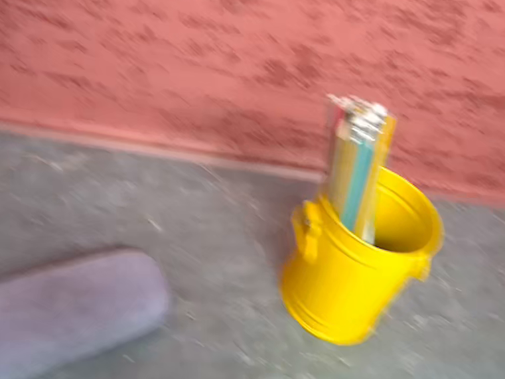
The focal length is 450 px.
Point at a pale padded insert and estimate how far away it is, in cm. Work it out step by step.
Location: (24, 324)
Edges: (29, 272), (58, 365)
Apparent size = √((58 - 29)² + (365 - 272)²) = 97 px
Physical size ≈ 6.3 cm
Depth = focal length · physical size / apparent size = 450 · 6.3 / 97 = 29.2 cm
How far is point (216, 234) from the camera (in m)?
0.44
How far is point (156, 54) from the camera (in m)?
0.45
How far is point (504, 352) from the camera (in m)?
0.42
